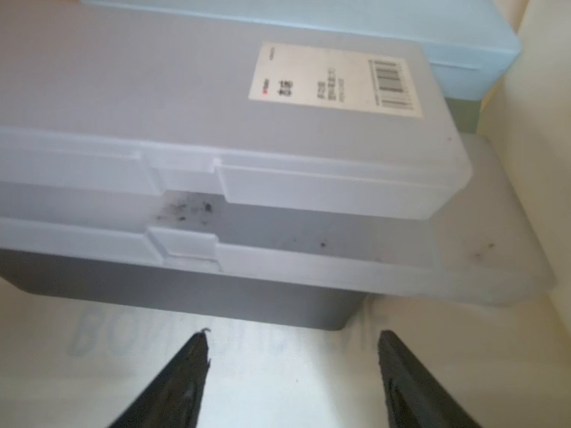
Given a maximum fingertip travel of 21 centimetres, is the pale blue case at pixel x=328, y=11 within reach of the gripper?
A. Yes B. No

A.

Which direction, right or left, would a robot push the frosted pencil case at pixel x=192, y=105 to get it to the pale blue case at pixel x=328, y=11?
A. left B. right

B.

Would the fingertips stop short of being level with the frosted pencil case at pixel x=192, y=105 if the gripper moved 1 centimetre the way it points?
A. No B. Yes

B.

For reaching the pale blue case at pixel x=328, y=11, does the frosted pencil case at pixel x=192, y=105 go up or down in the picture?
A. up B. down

A.

